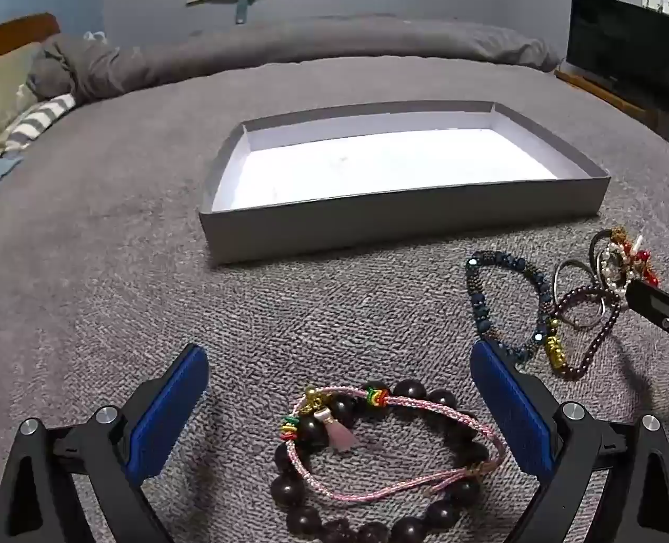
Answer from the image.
The spot at (270, 94) sits 48.4 cm from the camera.
From the lens, the spot at (100, 271) is about 18.6 cm away.
The spot at (316, 533) appears at a camera distance of 9.7 cm.
Looking through the camera, the spot at (267, 258) is about 18.3 cm away.
From the spot at (263, 442) to the spot at (336, 81) it is 57.9 cm.
